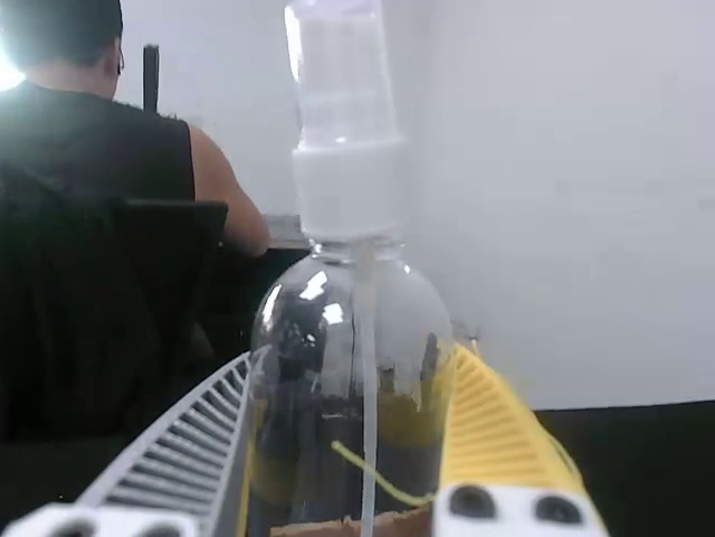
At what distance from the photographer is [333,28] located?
9.1 centimetres

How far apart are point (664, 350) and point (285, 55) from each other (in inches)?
61.08

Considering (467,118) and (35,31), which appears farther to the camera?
(467,118)

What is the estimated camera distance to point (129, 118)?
2.297ft

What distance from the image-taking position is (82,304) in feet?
1.986

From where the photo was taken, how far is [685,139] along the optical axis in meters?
0.750

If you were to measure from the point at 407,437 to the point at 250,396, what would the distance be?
0.033m

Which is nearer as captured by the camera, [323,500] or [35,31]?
[323,500]

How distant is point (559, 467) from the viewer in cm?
8.6

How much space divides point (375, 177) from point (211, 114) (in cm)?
193.2

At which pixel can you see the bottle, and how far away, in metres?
(351, 359), 0.096 metres

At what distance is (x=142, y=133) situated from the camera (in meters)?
0.701

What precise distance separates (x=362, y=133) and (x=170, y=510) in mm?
71

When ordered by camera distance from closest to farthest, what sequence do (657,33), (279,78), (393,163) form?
(393,163)
(657,33)
(279,78)

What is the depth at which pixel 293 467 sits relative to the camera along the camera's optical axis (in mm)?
100

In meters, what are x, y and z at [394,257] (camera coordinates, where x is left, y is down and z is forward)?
(-0.010, -0.001, 0.101)

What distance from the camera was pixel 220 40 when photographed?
1.839 m

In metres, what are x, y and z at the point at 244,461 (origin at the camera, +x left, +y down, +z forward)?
(0.019, 0.038, 0.097)
